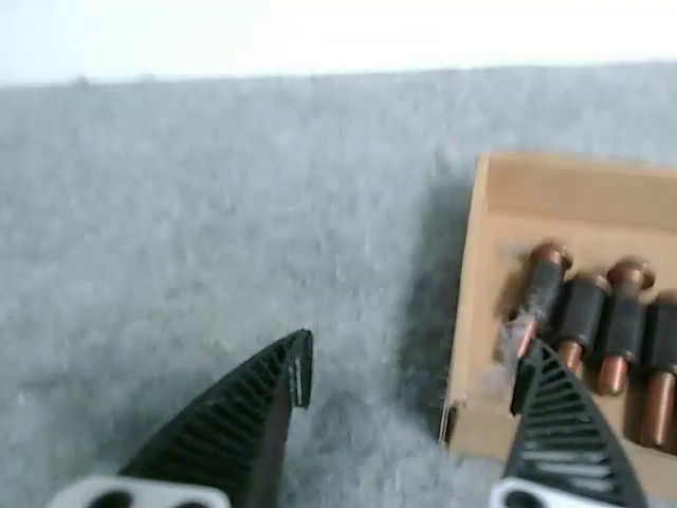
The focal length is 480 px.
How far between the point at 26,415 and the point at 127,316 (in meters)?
0.06

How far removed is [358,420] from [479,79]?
1.060 ft

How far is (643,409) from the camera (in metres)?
0.19

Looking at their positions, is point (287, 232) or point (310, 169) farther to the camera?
point (310, 169)

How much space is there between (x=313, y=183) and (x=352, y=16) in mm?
173

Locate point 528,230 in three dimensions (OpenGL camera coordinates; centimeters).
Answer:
(10.0, 1.4, -26.8)

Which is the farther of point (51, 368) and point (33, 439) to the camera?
point (51, 368)

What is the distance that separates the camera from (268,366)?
11.1 centimetres

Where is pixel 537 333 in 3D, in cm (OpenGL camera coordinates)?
(8.3, -3.5, -21.2)

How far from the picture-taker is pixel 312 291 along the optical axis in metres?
0.25

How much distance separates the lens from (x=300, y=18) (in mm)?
397

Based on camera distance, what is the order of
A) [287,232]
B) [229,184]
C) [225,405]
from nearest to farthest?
[225,405], [287,232], [229,184]

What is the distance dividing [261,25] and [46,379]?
12.41 inches

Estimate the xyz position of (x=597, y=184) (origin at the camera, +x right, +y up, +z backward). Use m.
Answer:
(0.131, 0.037, -0.253)

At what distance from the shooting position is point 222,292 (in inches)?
9.79

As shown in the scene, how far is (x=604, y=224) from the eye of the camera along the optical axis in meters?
0.27

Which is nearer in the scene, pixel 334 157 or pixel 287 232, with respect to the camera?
pixel 287 232

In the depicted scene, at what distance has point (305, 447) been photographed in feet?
0.62

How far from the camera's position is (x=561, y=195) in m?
0.26

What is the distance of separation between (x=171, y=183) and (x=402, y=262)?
0.17 metres

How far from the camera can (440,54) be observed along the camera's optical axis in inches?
16.54

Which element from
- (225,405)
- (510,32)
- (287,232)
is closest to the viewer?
(225,405)

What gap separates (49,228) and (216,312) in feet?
0.45
